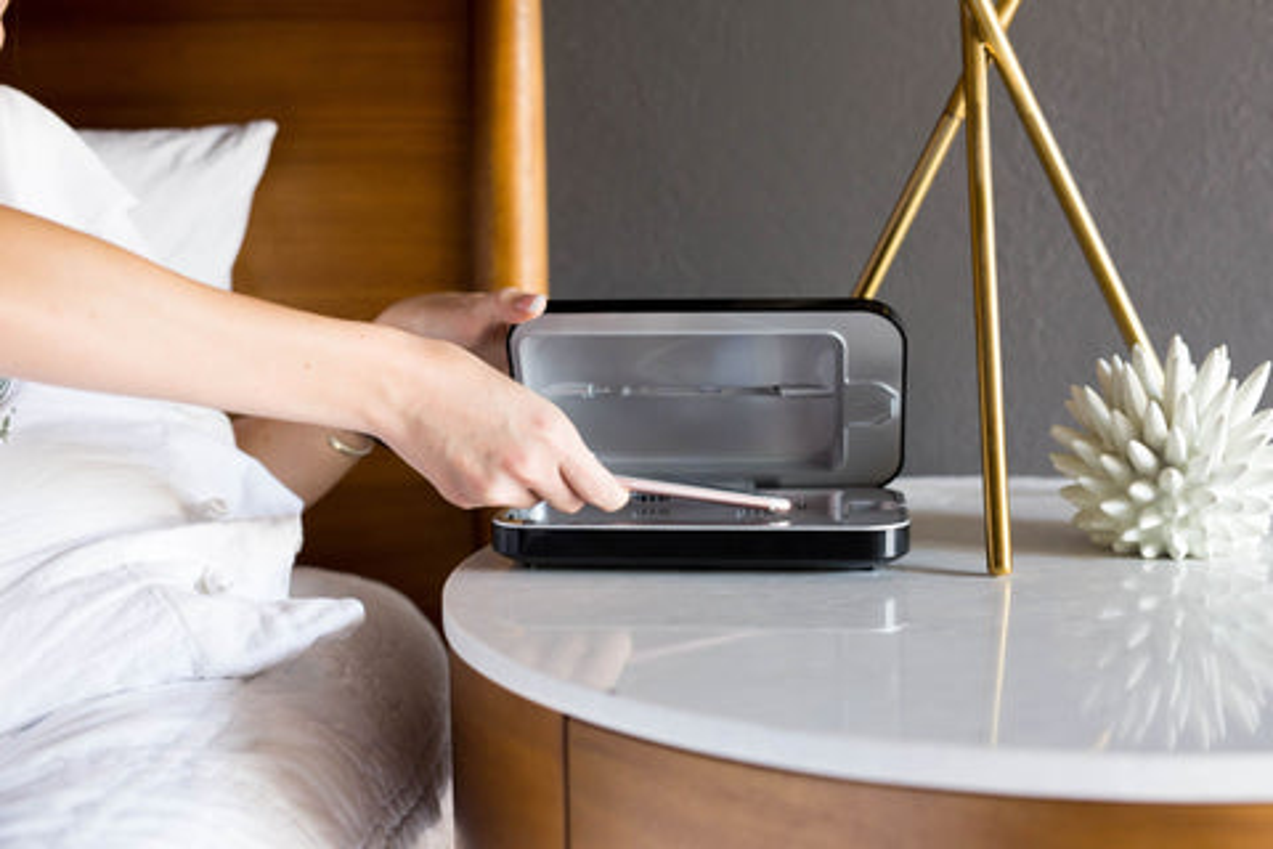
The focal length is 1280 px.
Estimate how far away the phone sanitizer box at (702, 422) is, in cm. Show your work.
Opposite edges: (492, 521), (909, 521)
Real size ~ 30.5 cm
Size in the image = 909 - 492 = 417 px
Distance = focal length * real size / size in the image = 1280 * 30.5 / 417 = 93.6 cm
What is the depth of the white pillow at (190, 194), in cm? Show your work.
Opposite edges: (79, 134), (276, 134)
Real size ~ 18.7 cm
Size in the image = 276 - 79 = 197 px
Distance = focal length * real size / size in the image = 1280 * 18.7 / 197 = 121.5 cm
